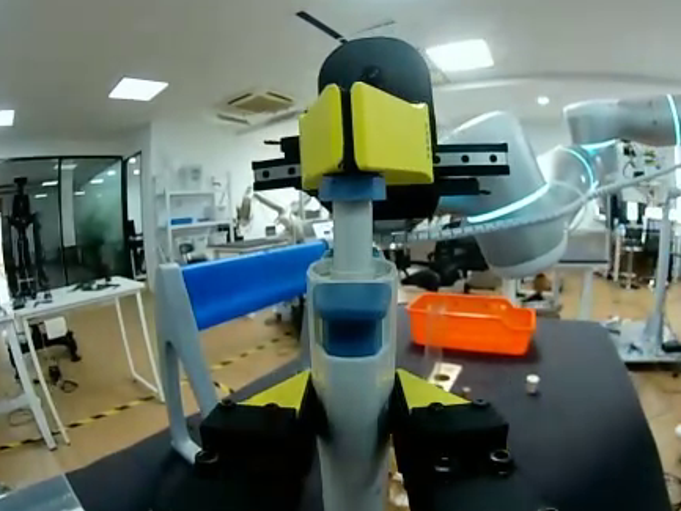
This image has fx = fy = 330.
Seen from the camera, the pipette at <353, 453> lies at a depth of 0.11 meters.
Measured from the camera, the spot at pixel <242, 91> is 3.68 meters away.
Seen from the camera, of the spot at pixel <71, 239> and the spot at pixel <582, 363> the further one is the spot at pixel <71, 239>.
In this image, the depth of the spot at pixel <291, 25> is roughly 2.25 meters.
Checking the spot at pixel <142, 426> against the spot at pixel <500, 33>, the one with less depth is the spot at pixel <142, 426>.
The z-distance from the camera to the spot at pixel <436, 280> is 2.32 meters.
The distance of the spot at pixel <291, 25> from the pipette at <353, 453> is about 2.92 meters.
